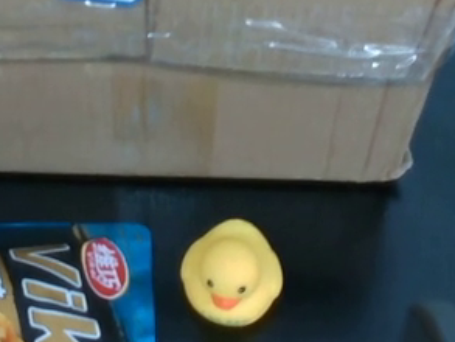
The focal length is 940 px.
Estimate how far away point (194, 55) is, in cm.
42.2
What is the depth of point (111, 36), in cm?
41.7
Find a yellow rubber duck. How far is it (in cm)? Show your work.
Location: (232, 271)
Edges: (202, 235), (260, 318)
Size in pixels = √((260 − 202)² + (318 − 235)²) = 101 px
Real size ≈ 4.6 cm
Distance from the camera = focal length × real size ÷ size in pixels = 940 × 4.6 ÷ 101 = 42.8 cm
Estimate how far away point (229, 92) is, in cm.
44.6
